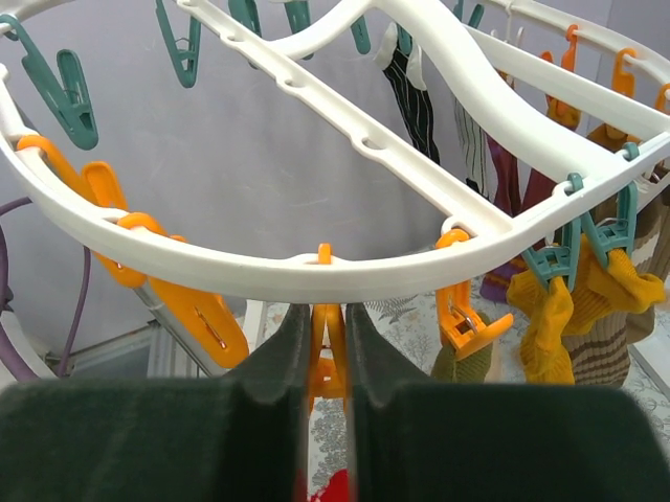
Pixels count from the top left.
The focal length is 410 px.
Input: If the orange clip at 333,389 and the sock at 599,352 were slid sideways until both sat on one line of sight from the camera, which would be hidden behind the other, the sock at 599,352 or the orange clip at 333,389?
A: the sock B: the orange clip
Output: A
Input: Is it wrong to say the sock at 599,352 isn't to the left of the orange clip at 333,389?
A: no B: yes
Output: A
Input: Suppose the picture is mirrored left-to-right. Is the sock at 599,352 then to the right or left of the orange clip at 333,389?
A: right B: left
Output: B
